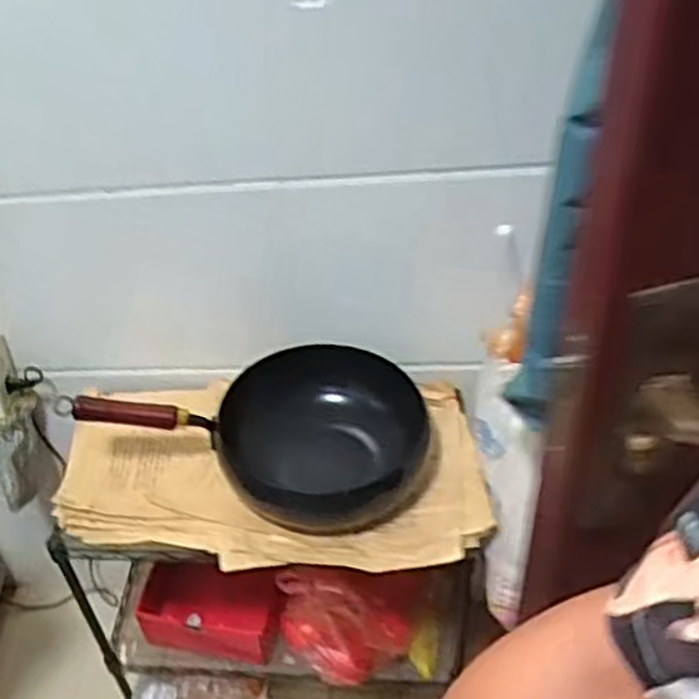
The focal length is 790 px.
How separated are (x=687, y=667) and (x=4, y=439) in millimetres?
1040

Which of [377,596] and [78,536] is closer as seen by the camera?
[78,536]

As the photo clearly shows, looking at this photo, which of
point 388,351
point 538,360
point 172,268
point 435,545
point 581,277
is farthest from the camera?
point 388,351

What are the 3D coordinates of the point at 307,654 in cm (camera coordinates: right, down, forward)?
(-6.3, 44.2, 114.3)

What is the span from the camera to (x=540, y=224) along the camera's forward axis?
101.1 centimetres

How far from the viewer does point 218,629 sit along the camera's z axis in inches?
45.71

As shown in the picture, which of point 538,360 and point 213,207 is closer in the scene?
point 538,360

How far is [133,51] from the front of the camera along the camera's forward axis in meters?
0.873

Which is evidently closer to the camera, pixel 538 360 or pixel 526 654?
pixel 526 654

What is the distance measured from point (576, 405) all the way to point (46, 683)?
1227 millimetres

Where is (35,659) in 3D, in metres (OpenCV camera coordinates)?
(-0.575, 0.571, 1.385)

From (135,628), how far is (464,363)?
650 mm

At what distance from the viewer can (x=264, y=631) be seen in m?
1.164

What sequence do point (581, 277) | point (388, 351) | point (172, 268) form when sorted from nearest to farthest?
point (581, 277) < point (172, 268) < point (388, 351)

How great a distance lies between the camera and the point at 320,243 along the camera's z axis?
104.0 cm

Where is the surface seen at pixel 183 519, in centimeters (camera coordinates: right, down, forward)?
(-21.4, 21.9, 99.9)

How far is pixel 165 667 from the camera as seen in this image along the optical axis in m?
1.171

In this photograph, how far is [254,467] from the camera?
1.064 m

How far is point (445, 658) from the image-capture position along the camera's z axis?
115.9 cm

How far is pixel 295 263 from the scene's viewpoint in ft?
3.497

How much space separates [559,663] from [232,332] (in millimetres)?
827

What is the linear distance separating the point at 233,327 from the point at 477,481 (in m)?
0.395

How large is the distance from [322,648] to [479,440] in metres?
0.381
